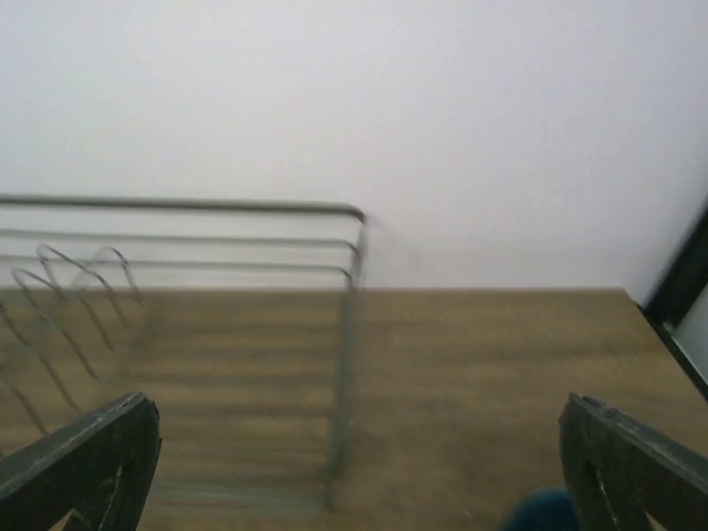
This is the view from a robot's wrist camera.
Which sits in front relative to the camera, the spot at pixel (443, 482) or the spot at pixel (68, 260)?
Answer:
spot at pixel (443, 482)
Which sits in front relative to the camera, the spot at pixel (664, 197) or the spot at pixel (305, 423)?
Answer:
spot at pixel (305, 423)
Which sits in front relative to the camera, the spot at pixel (448, 222) or the spot at pixel (605, 24)?
Answer:
spot at pixel (605, 24)
How far back from the lens is the spot at pixel (34, 185) in centimeters? Digits only.
Answer:
40.3
How far would I have to move to get from the spot at pixel (664, 197) to the spot at pixel (448, 222) in a straight line in centimeters? Digits only.
Answer:
20.4
